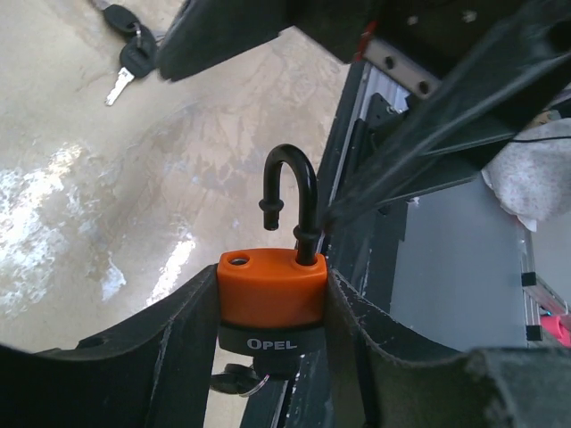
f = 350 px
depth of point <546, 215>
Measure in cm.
72.9 centimeters or so.
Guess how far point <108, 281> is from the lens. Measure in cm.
About 24.6 centimeters from the camera.
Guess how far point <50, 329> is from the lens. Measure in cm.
Its depth is about 21.7 centimeters.
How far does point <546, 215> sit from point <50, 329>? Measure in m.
~0.865 meters
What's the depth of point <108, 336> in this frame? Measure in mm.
The camera is 76 millimeters from point <108, 336>.
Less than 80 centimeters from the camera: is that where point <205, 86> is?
Yes.
